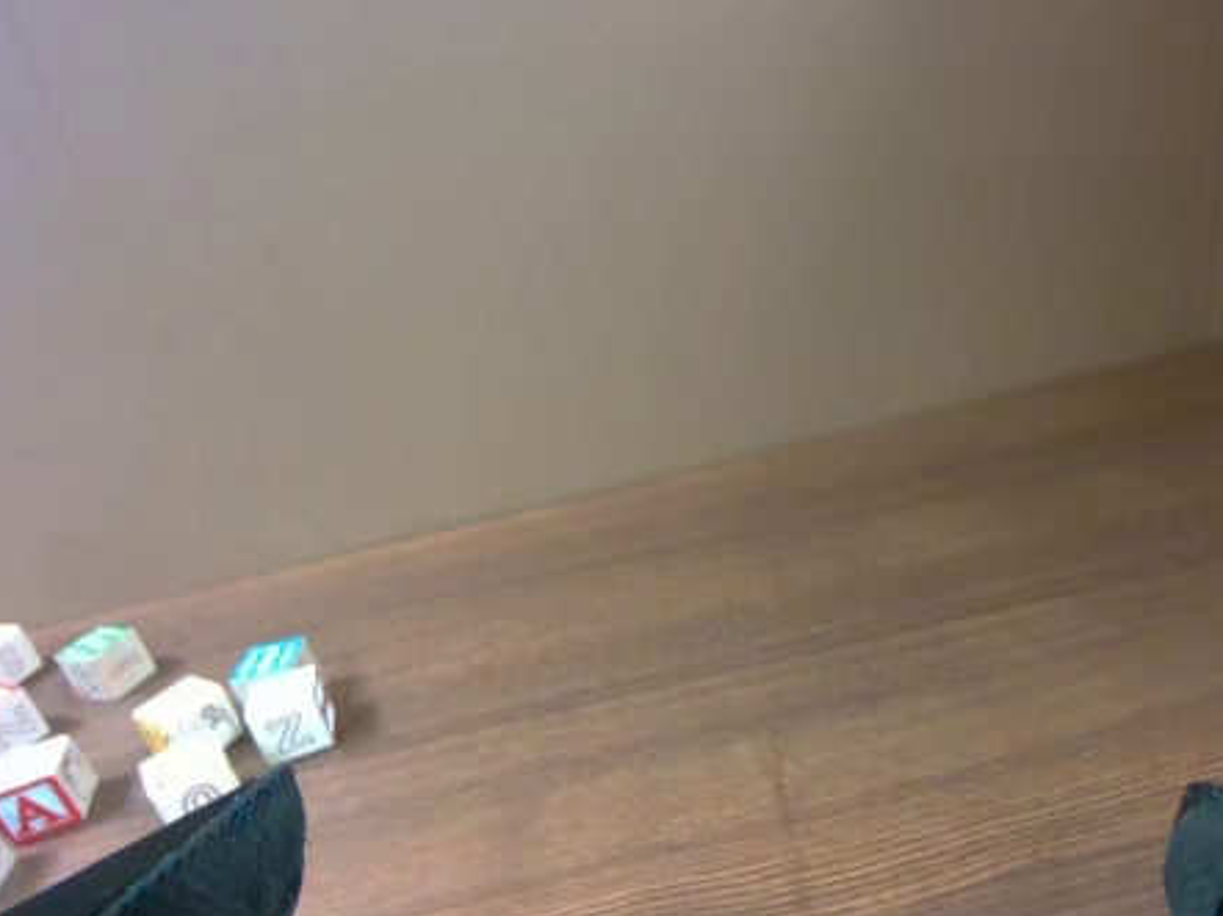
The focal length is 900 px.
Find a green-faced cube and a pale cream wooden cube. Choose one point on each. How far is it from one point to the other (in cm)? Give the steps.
Green-faced cube: pixel (109, 662), depth ~ 49.2 cm
Pale cream wooden cube: pixel (186, 776), depth ~ 37.8 cm
Gap in the image plane ~ 11.7 cm
Depth gap = 49.2 - 37.8 = 11.4 cm
Straight-line distance = sqrt(gap in the image plane**2 + depth gap**2) = sqrt(11.7**2 + 11.4**2) = 16.3 cm
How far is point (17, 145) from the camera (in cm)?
48.8
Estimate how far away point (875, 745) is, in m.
0.363
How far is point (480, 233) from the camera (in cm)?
55.8
